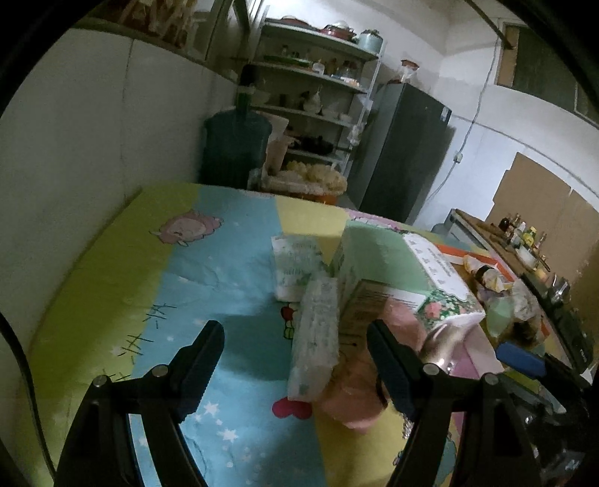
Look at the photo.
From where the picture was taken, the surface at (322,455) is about 0.110 metres away.
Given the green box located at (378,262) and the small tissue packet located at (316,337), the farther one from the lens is the green box.
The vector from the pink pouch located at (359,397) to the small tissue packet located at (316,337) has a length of 0.058 metres.
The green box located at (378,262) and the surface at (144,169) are 0.421 metres apart.
